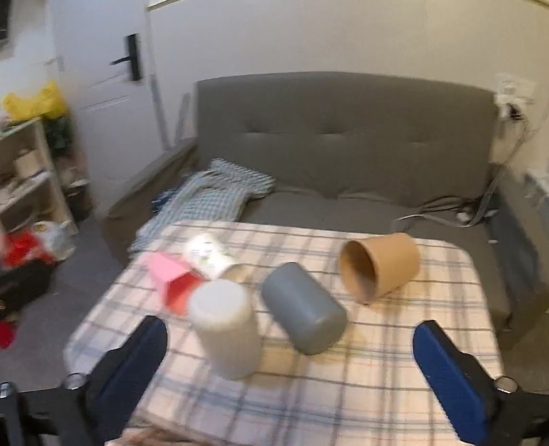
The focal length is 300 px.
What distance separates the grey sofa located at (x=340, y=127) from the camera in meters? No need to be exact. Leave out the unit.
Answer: 0.97
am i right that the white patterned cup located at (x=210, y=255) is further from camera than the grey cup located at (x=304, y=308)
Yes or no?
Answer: Yes
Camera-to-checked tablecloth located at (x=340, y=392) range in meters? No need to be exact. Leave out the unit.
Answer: 0.28
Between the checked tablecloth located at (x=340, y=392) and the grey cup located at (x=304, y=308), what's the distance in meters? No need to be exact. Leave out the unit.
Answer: 0.10
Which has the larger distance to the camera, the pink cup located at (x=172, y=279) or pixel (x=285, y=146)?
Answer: pixel (x=285, y=146)
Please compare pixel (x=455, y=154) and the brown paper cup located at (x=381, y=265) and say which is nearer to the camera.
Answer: brown paper cup located at (x=381, y=265)
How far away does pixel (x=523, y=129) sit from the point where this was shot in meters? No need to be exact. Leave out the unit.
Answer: 0.78
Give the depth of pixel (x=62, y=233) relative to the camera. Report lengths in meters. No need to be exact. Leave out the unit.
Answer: 1.43
